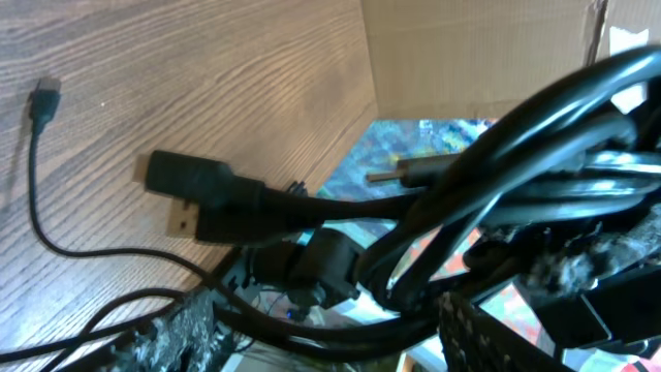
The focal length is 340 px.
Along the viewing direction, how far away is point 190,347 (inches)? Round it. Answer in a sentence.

The depth is 3 inches.

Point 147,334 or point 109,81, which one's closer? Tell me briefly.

Closer: point 147,334

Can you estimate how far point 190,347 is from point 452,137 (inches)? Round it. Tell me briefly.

Roughly 34 inches in a straight line.

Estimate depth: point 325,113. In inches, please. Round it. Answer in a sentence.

I'd say 25 inches.

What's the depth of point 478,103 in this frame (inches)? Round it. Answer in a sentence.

The camera is 30 inches from point 478,103.

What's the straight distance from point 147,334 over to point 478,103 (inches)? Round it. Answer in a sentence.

That's roughly 32 inches.

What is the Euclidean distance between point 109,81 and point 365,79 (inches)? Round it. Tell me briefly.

Approximately 23 inches.

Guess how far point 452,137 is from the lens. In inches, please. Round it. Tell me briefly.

About 33 inches from the camera.

